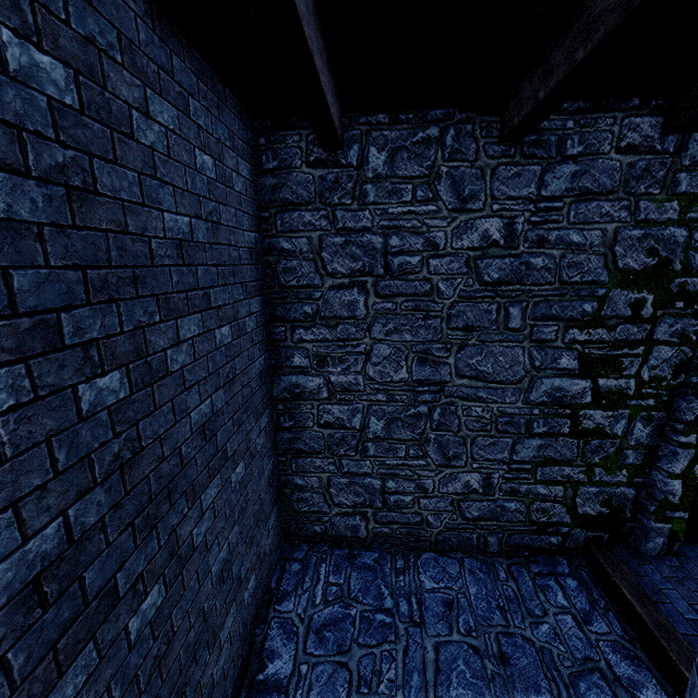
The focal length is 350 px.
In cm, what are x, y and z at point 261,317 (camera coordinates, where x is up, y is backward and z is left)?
(39, -442, 111)

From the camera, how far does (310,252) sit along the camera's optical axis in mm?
4457

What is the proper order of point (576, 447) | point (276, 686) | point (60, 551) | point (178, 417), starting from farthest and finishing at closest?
point (576, 447) > point (276, 686) > point (178, 417) > point (60, 551)

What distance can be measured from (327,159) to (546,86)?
231 cm

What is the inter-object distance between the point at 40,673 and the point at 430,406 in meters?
4.16

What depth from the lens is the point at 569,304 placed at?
14.3ft

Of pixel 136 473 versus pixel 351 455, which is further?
pixel 351 455

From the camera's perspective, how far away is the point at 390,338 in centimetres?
463

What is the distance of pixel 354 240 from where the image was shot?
4.38m

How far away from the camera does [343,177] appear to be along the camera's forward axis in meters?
4.21

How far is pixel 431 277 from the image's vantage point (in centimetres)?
440

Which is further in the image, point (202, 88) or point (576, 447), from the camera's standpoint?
point (576, 447)

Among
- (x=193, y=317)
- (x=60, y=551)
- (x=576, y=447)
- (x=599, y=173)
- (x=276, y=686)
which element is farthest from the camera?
(x=576, y=447)

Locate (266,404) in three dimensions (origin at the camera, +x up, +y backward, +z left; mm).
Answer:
(-732, -4641, 1095)

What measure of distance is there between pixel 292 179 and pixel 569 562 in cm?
657

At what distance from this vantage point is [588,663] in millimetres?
3830

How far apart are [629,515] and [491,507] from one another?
191cm

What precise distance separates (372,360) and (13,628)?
3836 mm

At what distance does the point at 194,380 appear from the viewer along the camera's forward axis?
283 centimetres

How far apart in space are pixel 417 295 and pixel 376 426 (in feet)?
6.30

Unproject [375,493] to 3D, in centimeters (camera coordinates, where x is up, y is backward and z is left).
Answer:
(-216, -521, -40)

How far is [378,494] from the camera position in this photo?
205 inches

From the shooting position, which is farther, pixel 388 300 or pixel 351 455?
pixel 351 455
